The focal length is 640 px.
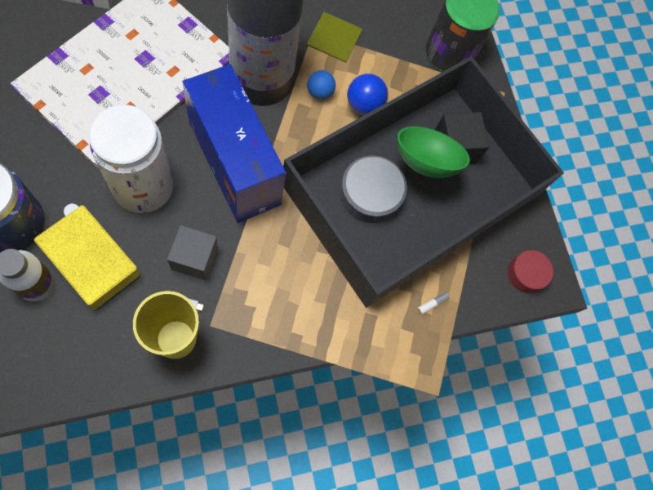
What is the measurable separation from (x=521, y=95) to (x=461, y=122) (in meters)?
0.92

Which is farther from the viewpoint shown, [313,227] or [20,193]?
[313,227]

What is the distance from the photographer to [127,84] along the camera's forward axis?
33.66 inches

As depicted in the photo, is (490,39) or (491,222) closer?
(491,222)

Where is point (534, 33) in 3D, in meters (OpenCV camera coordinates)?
(0.567, -0.576, 1.744)

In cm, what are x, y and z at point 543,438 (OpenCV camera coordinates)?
(47.7, 42.7, 140.8)

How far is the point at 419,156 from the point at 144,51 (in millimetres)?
400

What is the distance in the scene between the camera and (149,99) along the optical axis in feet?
2.80

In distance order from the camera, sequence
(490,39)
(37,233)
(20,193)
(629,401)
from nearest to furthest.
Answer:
(20,193) → (37,233) → (490,39) → (629,401)

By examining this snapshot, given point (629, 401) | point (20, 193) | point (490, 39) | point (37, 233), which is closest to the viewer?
point (20, 193)

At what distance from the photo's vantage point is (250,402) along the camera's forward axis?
4.452ft

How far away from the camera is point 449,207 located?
0.87m

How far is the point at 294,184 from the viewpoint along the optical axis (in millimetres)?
801

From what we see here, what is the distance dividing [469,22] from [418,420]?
87.0 centimetres

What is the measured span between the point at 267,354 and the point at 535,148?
438 mm

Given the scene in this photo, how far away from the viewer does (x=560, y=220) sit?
1.58 metres

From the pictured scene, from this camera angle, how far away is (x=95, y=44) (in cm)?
86.7

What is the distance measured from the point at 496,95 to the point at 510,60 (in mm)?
943

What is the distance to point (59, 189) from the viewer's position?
0.81 m

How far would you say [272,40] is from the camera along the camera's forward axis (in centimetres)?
74.5

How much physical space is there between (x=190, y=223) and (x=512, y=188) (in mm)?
441

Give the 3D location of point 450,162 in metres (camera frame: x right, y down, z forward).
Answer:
(0.160, -0.106, 0.825)

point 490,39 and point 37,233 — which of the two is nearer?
point 37,233
